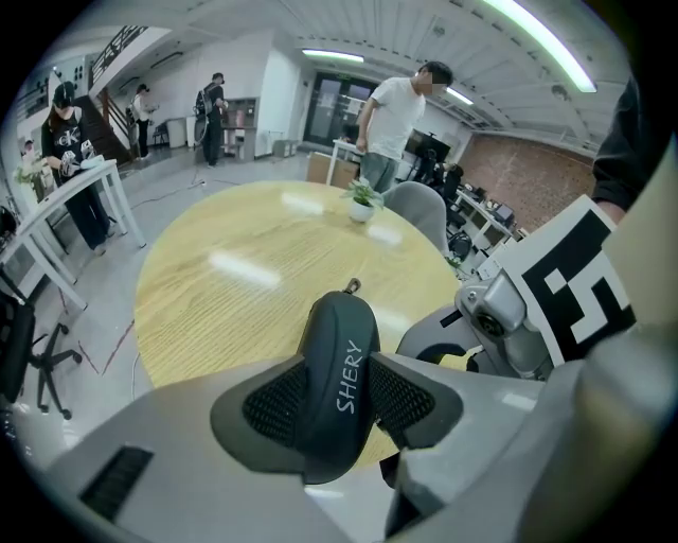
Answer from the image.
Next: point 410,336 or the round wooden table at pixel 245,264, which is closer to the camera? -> Point 410,336.
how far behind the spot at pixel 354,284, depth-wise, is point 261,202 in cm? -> 9.7 cm.
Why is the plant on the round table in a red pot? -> The plant's pot is actually white, not red.
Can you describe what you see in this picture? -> A gripper holds a dark object above a round, light wood table in a large, open workspace with several people, white desks, chairs and a brick wall in the background.
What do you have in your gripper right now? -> I'm holding a dark, rounded case-like object with "SHERY" printed on it in light letters.
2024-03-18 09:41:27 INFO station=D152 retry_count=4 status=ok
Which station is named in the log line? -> Station D152
